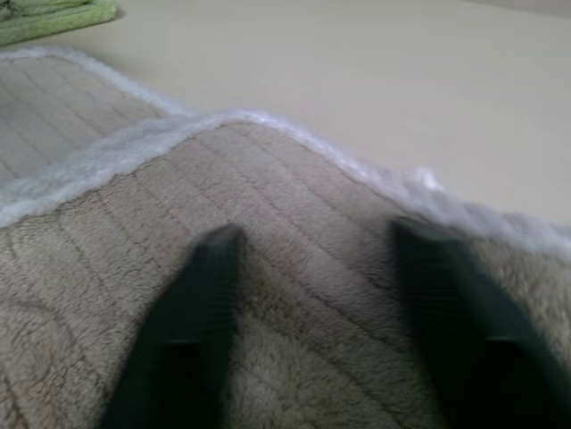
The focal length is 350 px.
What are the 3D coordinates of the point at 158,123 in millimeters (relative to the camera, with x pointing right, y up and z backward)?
(-52, 38, -148)

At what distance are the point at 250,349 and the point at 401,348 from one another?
0.04m

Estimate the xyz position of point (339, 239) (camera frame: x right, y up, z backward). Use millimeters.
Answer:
(16, -8, -102)

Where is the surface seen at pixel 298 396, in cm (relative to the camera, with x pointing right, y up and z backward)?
(0.3, -3.9, -7.4)

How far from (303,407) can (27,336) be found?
64 millimetres

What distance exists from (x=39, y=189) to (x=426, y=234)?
11.4 cm

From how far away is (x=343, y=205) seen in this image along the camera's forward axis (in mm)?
110

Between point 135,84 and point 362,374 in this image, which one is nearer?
point 362,374

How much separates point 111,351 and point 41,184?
6.6 cm

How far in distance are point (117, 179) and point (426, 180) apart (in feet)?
0.33

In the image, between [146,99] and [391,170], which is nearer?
[391,170]

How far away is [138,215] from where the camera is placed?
0.349 ft

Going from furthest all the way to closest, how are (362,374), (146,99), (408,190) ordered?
1. (146,99)
2. (408,190)
3. (362,374)

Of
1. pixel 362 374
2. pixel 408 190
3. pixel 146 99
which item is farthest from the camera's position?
pixel 146 99

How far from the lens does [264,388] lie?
76 mm

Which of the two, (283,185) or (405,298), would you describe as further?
(283,185)

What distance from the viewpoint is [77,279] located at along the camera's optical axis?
9.1 centimetres

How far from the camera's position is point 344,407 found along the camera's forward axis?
7.2cm

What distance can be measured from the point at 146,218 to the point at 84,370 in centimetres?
4.5

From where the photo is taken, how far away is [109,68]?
215 millimetres

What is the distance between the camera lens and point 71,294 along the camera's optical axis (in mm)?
88

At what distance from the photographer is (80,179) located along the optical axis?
11.5 centimetres

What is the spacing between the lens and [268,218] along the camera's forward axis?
0.355ft
